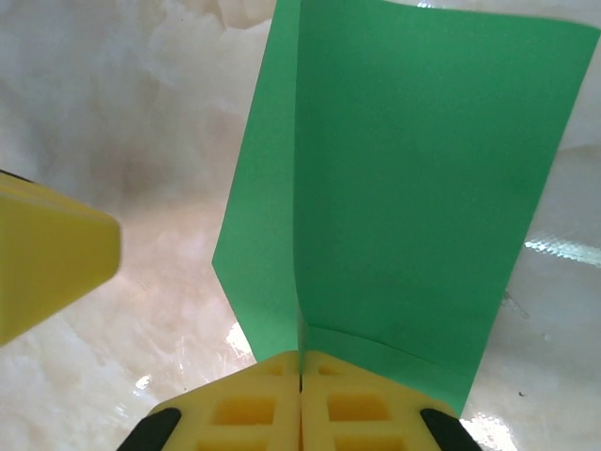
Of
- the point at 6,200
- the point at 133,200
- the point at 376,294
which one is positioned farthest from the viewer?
the point at 133,200

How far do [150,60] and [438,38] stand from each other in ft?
0.343

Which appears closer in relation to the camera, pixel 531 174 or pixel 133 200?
pixel 531 174

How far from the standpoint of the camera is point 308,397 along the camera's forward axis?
6.8 centimetres

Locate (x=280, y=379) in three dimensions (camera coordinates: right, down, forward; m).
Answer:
(-0.004, 0.030, 0.074)

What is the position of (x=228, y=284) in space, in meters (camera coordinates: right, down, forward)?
(-0.027, 0.020, 0.139)

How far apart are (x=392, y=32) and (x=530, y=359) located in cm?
10.7

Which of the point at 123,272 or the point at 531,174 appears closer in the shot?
the point at 531,174

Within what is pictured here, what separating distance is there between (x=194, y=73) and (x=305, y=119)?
48 millimetres

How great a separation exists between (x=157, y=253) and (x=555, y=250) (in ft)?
0.452

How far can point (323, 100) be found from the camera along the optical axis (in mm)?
121

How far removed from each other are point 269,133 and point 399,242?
58 millimetres

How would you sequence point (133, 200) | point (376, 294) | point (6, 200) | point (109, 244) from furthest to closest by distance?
point (133, 200)
point (376, 294)
point (109, 244)
point (6, 200)

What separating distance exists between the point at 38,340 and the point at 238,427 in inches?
6.46

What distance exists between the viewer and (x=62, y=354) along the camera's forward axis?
0.556 feet

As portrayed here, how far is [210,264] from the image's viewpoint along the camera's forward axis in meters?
0.141

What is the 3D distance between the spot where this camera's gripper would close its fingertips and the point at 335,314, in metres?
0.035

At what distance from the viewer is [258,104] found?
12.9 centimetres

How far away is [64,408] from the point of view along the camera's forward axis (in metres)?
0.172

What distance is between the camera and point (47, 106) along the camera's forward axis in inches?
6.30

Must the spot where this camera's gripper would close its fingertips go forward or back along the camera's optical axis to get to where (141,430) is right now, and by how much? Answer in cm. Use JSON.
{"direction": "back", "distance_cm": 3.6}

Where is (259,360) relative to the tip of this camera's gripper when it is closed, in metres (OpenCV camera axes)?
(-0.016, 0.013, 0.044)

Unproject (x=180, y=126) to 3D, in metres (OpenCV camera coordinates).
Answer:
(-0.046, -0.039, 0.140)

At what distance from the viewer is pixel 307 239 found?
12.7cm

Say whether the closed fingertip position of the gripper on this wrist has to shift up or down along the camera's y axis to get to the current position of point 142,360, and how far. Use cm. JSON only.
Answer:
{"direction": "down", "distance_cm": 2.0}

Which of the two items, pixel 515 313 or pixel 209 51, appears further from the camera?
pixel 209 51

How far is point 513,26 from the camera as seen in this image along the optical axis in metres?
0.103
